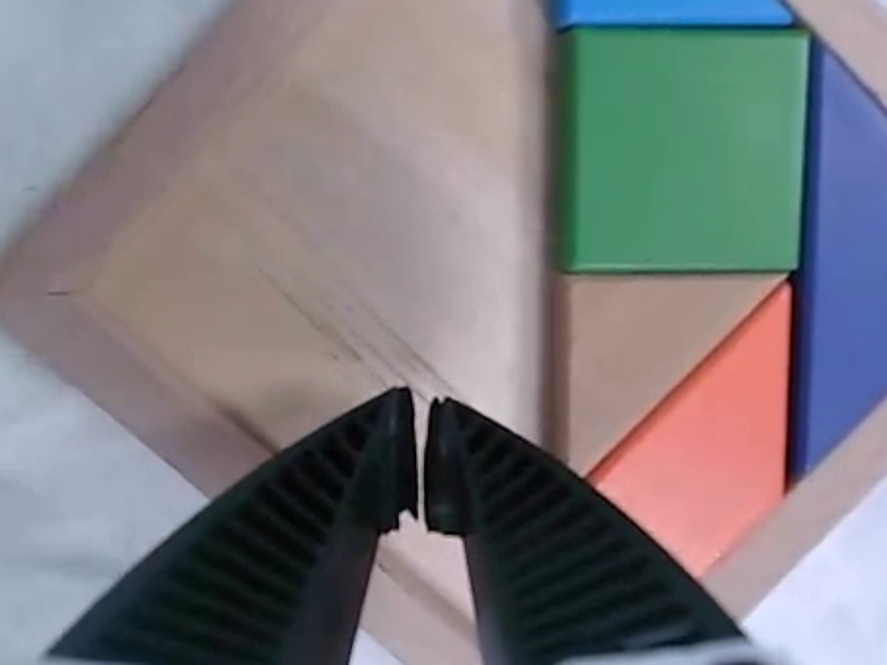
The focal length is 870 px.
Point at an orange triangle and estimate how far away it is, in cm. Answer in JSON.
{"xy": [697, 471], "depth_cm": 13.4}
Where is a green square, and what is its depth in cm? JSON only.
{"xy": [679, 135], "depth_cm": 12.8}
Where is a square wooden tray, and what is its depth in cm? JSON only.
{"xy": [304, 234], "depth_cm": 13.3}
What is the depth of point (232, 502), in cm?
10.2
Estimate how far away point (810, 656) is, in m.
0.15
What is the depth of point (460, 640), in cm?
14.1
